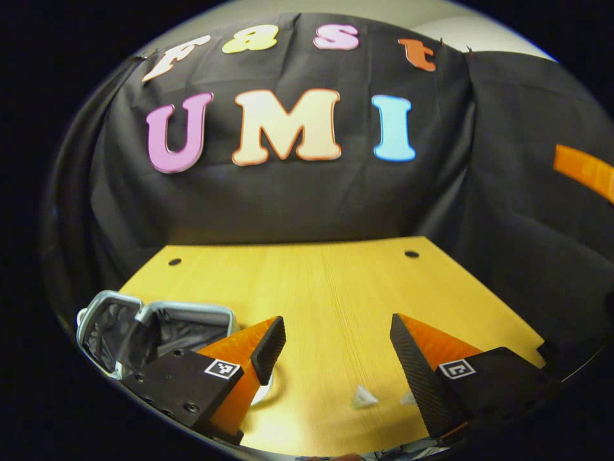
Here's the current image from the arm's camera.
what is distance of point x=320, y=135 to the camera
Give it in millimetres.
Around 593 mm
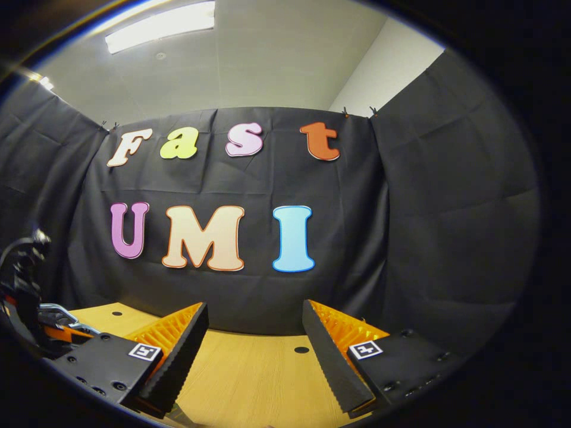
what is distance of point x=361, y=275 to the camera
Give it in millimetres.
Around 763 mm
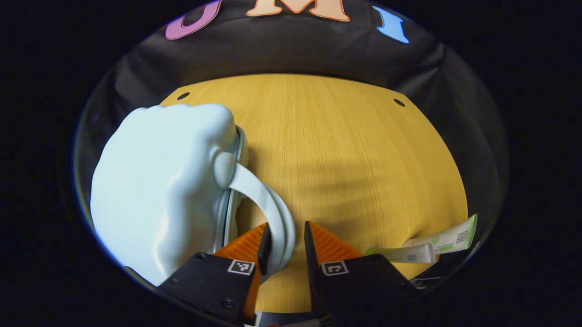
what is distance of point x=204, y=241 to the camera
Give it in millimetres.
Around 92 mm
